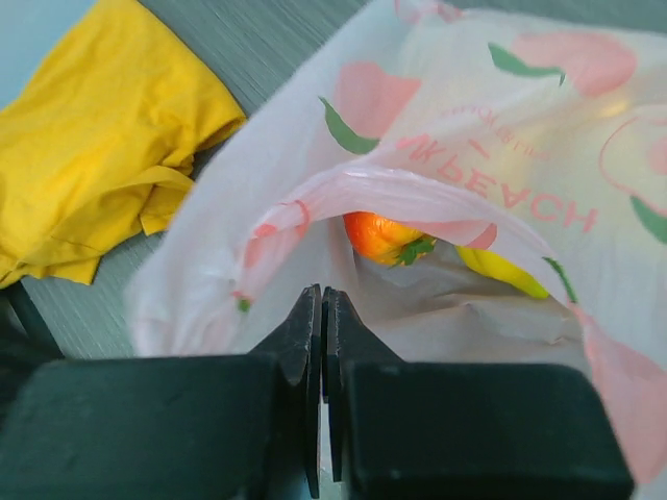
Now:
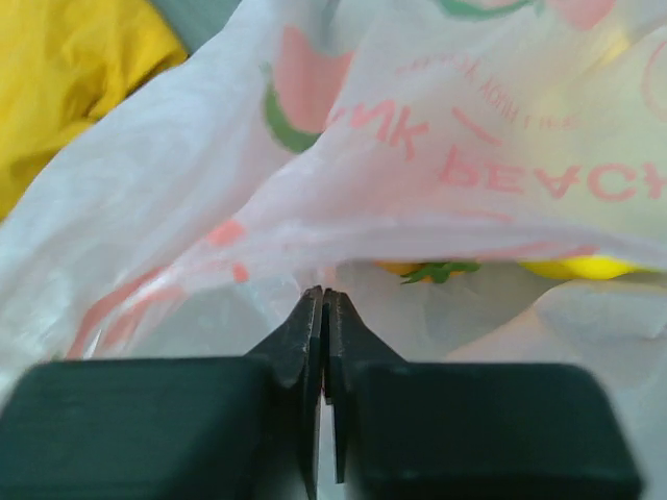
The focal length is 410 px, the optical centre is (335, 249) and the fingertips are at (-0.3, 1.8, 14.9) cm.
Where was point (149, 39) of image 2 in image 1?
[219, 107]
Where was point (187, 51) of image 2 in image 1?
[246, 115]
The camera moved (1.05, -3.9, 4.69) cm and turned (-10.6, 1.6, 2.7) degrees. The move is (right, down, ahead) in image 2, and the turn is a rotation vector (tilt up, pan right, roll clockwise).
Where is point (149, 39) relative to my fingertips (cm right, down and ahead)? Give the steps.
Match in image 1: (219, 107)
Lens distortion: small
Corrected for the turn = (219, 107) rotated by (10.6, -1.6, -2.7) degrees = (187, 20)
Shift in x = 187 - 149 = 38 px
Pixels from centre = 187 - 335 = -148 px
Depth = (focal length × move right - pixels from centre × move ahead) / shift = (410 × 1.05 - (-148) × 4.69) / 38 = (430.5 - (-694.12)) / 38 = 1124.62 / 38 = 29.6 cm
Right of the camera ≈ -13.6 cm
Down from the camera ≈ -15.5 cm
From the fingertips = (right, down, depth) - fingertips = (-13.6, -15.5, 29.6) - (-0.3, 1.8, 14.9) = (-13.3, -17.3, 14.7) cm
Between the fingers? no
